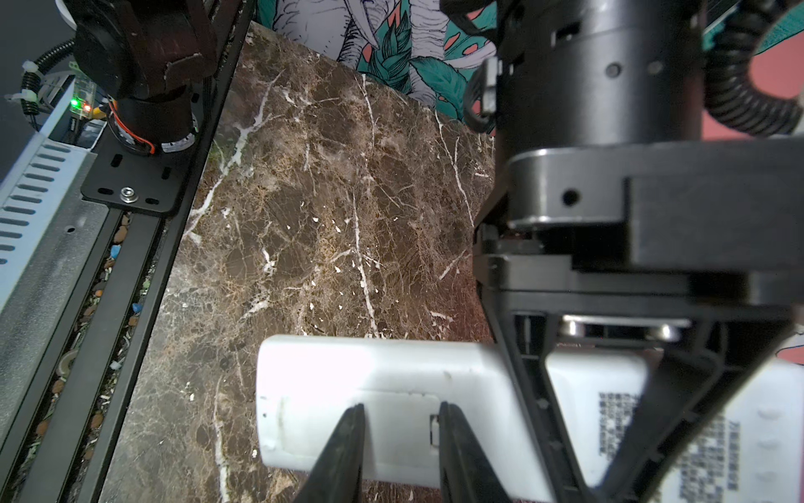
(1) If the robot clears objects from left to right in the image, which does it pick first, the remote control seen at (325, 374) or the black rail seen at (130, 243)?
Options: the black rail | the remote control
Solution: the black rail
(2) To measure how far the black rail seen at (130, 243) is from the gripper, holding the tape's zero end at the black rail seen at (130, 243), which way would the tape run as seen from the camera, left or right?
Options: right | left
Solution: right
